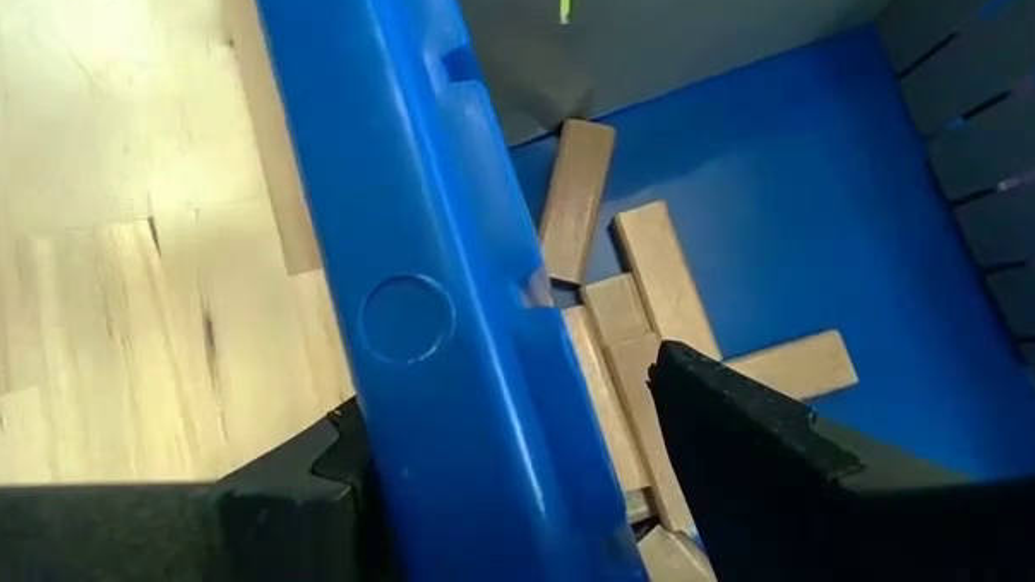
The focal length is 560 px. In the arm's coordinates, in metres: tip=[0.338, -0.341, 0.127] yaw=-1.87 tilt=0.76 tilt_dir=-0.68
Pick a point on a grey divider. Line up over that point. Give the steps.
Grey divider: at (1001, 50)
Spot straight below the gripper: (418, 420)
Gap right in the image ≈ 0.201 m
Gap up in the image ≈ 0.141 m
Image right, in the arm's axes = (cos(yaw), sin(yaw)) = (cos(-1.87), sin(-1.87)) = (-0.295, -0.956)
Image up, in the arm's axes = (-sin(yaw), cos(yaw)) = (0.956, -0.295)
Move = gap right · image right + gap up · image up = 0.201 · (-0.295, -0.956) + 0.141 · (0.956, -0.295) = (0.076, -0.234) m
New position = tip + move = (0.338, -0.341) + (0.076, -0.234) = (0.414, -0.575) m
Distance to move = √(0.076² + (-0.234)²) = 0.246 m
Lined up already (within 0.02 m)? 0.246 ≥ 0.02, so no
